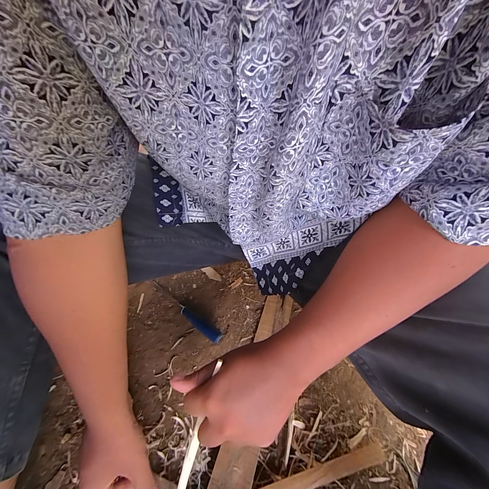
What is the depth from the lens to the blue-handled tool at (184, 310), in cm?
48.9
